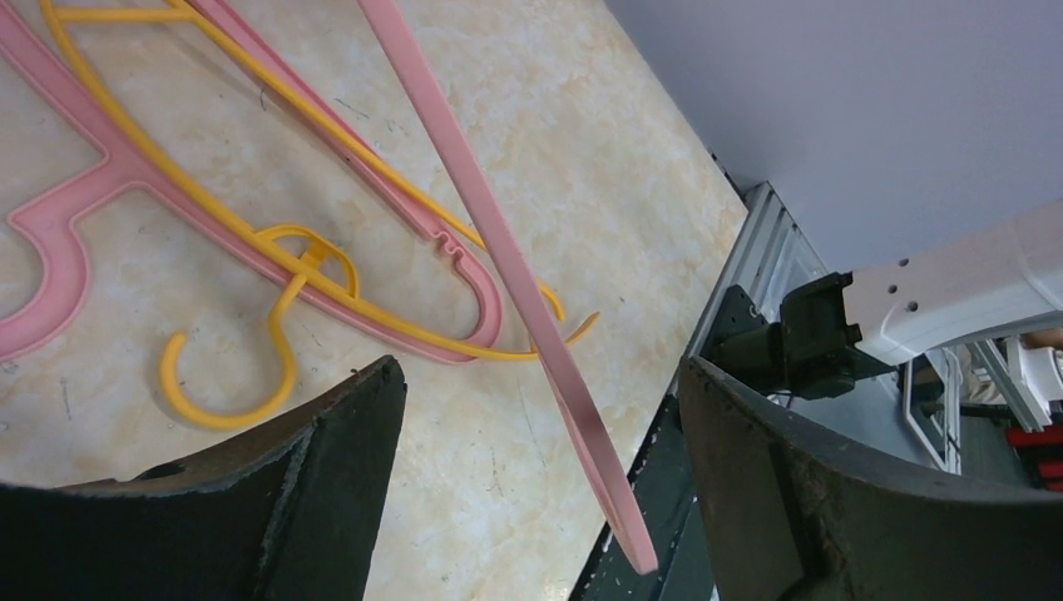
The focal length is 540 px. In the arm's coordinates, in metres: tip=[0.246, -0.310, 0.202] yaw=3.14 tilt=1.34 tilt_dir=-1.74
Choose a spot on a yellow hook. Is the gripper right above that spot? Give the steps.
Yellow hook: pixel (212, 420)
Spot straight below the gripper: (338, 452)
Error right in the image: about -0.063 m
Error up in the image: about 0.009 m
Image right, in the arm's axes = (cos(yaw), sin(yaw)) = (cos(3.14), sin(3.14)) = (-1.000, 0.002)
Image up, in the arm's axes = (-sin(yaw), cos(yaw)) = (-0.002, -1.000)
Move = error right * image right + error up * image up = -0.063 * (-1.000, 0.002) + 0.009 * (-0.002, -1.000) = (0.063, -0.009) m
Target = tip + move = (0.246, -0.310) + (0.063, -0.009) = (0.309, -0.319) m
Distance to move = sqrt(0.063^2 + (-0.009)^2) = 0.064 m
Lined up (within 0.02 m)? 0.064 >= 0.02, so no
